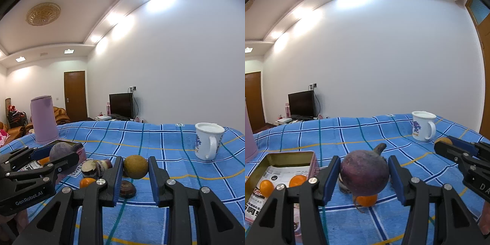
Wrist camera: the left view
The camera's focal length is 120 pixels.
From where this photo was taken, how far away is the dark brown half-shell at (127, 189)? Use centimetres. Close to 18.7 cm.
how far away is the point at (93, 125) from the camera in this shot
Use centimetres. It's 54.5 cm away.
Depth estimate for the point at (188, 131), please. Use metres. The camera is 0.389 m from the point at (188, 131).
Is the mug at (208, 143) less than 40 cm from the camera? Yes.
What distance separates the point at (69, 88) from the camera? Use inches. The point at (69, 88) sits about 159.5 in away.
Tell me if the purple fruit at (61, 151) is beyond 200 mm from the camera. No.
